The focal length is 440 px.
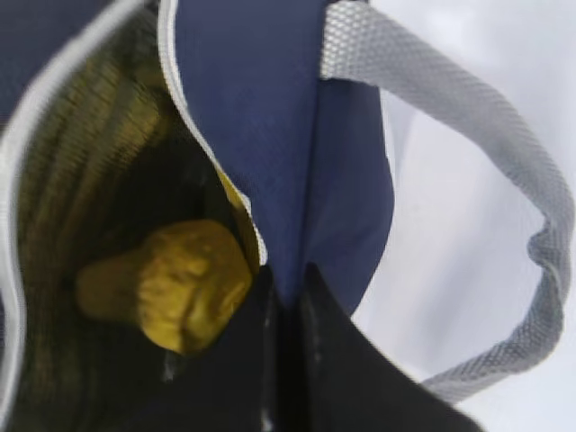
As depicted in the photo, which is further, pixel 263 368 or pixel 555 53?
pixel 555 53

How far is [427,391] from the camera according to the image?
0.217 ft

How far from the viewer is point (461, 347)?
35.2 cm

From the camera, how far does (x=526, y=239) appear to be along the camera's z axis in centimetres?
35.3

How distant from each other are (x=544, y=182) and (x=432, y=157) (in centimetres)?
8.7

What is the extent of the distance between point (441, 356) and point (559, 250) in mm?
123

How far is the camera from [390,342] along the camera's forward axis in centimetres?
36.3

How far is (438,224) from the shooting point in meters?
0.367

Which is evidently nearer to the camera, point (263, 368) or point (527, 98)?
point (263, 368)

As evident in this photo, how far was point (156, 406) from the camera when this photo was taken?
6.1 cm

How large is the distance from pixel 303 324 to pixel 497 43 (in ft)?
1.222

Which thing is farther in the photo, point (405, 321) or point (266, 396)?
point (405, 321)

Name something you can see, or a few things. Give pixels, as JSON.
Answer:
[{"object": "lumpy yellow pear", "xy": [179, 283]}]

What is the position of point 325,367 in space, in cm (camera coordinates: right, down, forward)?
(0.6, 2.7, 7.2)

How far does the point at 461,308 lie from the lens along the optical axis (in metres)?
0.356

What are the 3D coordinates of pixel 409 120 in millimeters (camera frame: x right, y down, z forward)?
(104, -69, 383)

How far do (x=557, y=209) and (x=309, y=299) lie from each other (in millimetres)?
325

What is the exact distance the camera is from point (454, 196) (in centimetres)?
36.7
